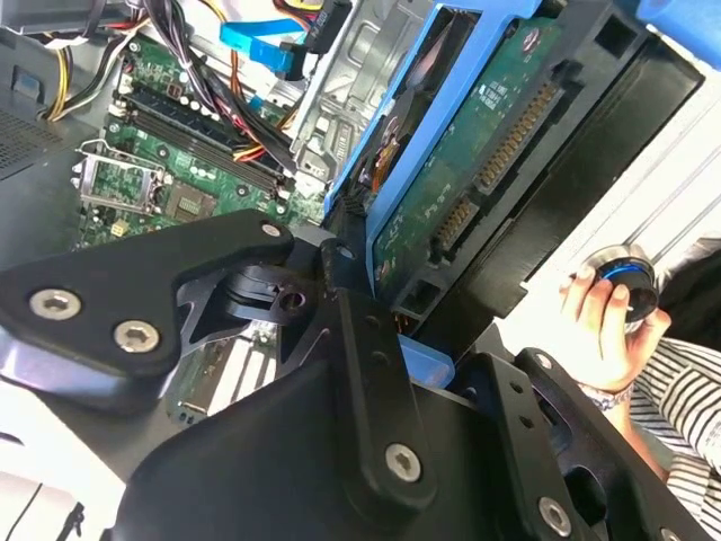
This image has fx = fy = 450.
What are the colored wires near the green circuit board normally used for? They normally carry power or signals between parts of a computer.
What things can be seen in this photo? A green circuit board, bundles of wires, blue plastic brackets, a drive, black gripper parts, and a person's hand on a round black object.
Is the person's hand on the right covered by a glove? No, it is bare.
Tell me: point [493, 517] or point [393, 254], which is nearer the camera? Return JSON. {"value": "point [493, 517]"}
